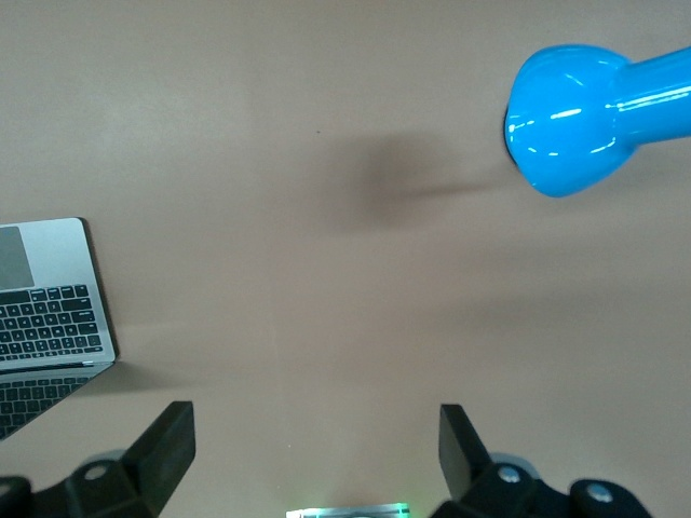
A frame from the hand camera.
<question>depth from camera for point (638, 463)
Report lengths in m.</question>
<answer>Looks like 0.655m.</answer>
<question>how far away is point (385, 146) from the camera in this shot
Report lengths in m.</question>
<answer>0.542m, roughly.</answer>
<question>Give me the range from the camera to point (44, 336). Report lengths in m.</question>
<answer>Around 0.584m.</answer>
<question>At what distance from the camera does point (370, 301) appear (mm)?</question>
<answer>That's 589mm.</answer>
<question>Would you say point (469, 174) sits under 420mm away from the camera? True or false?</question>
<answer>False</answer>
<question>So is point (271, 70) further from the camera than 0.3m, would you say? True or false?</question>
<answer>True</answer>
